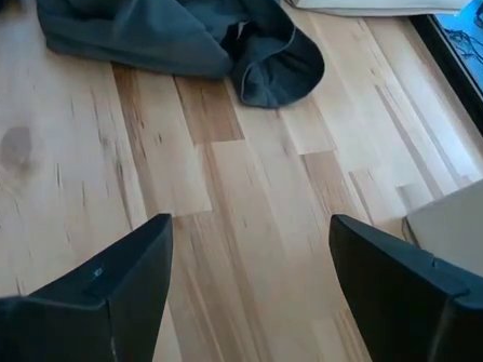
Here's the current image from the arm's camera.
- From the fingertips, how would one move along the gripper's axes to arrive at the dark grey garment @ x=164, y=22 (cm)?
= left 5.6, up 6.5, forward 16.7
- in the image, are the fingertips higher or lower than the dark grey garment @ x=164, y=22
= lower
